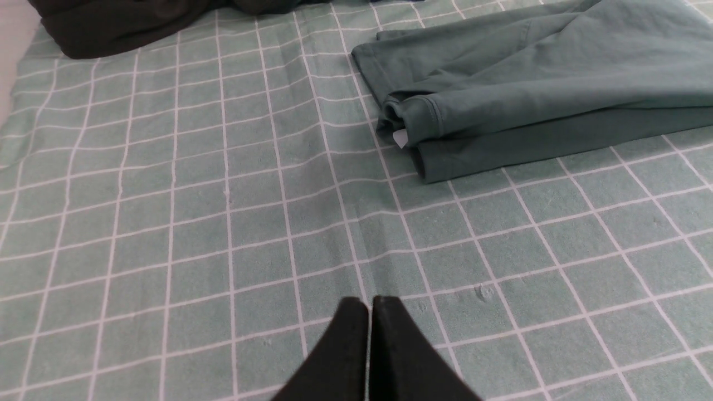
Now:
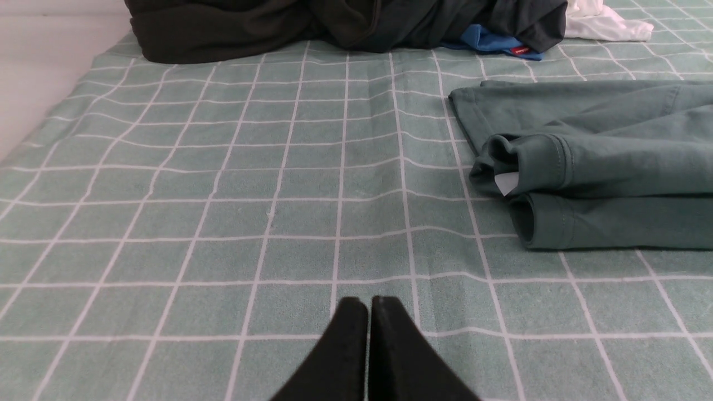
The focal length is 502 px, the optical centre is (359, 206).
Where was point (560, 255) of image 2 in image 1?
[448, 182]
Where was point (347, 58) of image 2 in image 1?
[256, 24]
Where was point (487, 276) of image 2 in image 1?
[398, 210]
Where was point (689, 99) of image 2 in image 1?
[538, 31]
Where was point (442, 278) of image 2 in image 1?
[366, 218]
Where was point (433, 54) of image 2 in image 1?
[332, 9]
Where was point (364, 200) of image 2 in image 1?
[298, 165]
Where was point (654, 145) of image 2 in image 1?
[500, 92]
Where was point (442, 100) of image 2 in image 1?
[346, 57]
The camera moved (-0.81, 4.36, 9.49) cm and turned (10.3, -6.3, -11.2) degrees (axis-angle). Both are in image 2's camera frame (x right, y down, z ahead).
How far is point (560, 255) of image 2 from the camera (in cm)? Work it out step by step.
Match in image 1: (448, 182)
Lens distortion: small
With the camera's turn undone = (448, 182) rotated by (-10.3, 6.3, 11.2) degrees = (502, 297)
Disparity in x = 502 - 560 = -58 px
Pixels from centre = 502 - 359 = 143 px
Depth = (focal length · move right - pixels from centre · move ahead) / disparity = (502 · (-0.81) - 143 · 9.49) / (-58) = (-406.62 - 1357.07) / (-58) = -1763.69 / (-58) = 30.4 cm
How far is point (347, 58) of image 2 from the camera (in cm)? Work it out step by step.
Match in image 1: (256, 24)
Lens distortion: small
With the camera's turn undone = (256, 24) rotated by (-10.3, 6.3, 11.2) degrees = (342, 112)
Disparity in y = 112 - 58 = 54 px
Pixels from centre = 112 - 206 = -94 px
Depth = (focal length · move down - pixels from centre · move ahead) / disparity = (502 · 4.36 - (-94) · 9.49) / 54 = (2188.72 - (-892.06)) / 54 = 3080.78 / 54 = 57.1 cm
